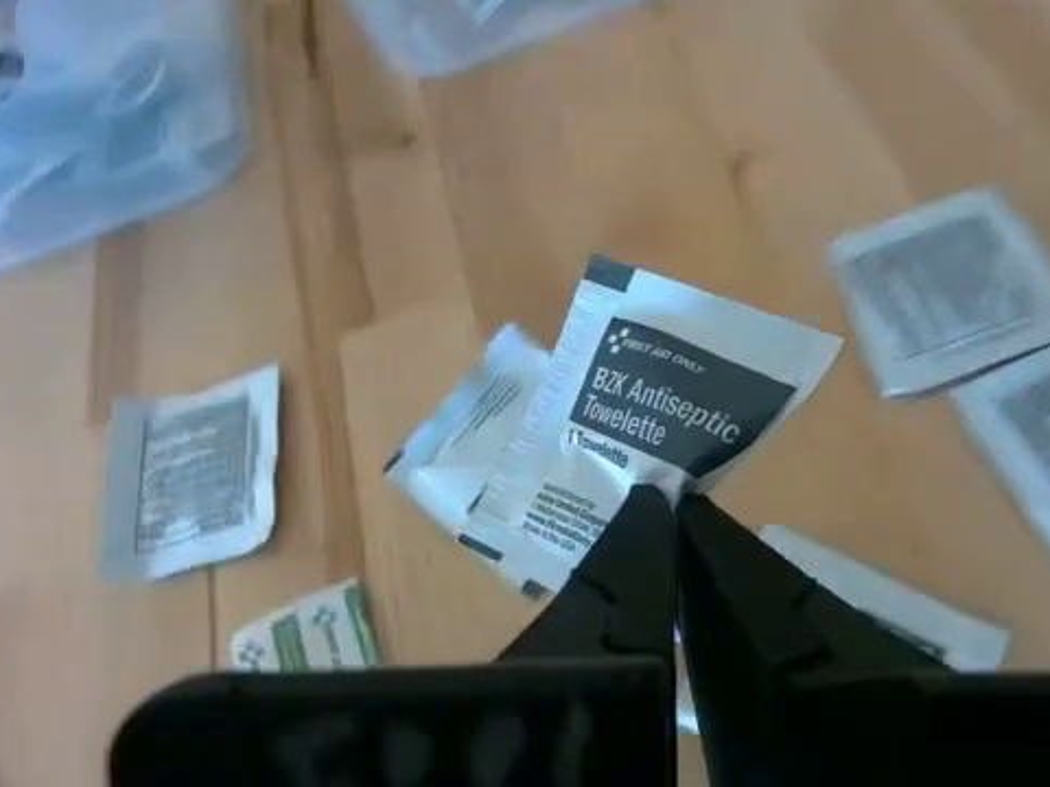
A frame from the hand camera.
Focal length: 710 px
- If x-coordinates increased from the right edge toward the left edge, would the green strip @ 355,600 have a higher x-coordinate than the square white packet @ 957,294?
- yes
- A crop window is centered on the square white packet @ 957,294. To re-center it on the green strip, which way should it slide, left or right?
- left
